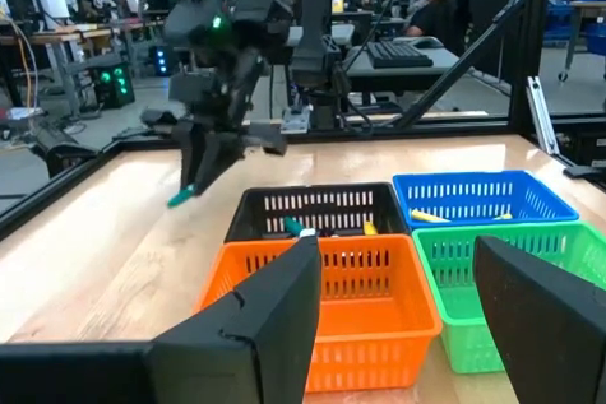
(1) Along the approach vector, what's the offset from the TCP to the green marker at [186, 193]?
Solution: 13.9 inches
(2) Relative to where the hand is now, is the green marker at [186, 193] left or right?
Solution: left
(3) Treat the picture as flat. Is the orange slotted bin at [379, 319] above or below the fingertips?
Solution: below
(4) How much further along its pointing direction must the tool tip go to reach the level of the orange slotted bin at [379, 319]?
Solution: 6.9 inches
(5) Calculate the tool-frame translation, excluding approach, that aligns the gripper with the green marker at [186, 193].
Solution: 8.3 inches left, then 4.9 inches down
